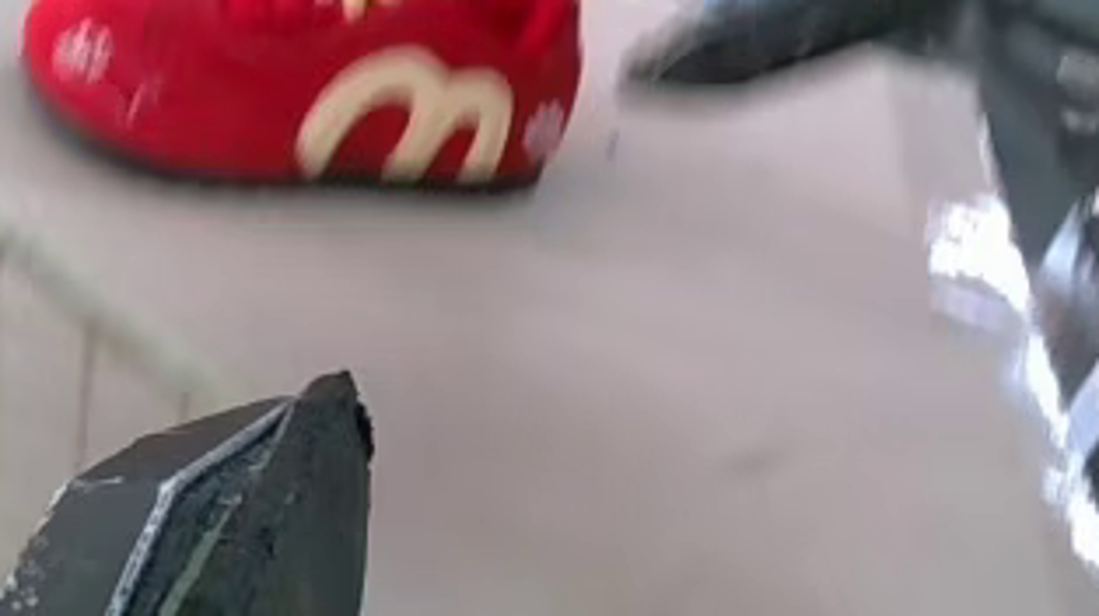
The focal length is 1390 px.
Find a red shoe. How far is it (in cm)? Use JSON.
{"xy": [400, 75], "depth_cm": 39.5}
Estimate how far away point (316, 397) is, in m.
0.09
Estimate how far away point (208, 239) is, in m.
0.39
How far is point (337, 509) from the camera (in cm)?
9.2
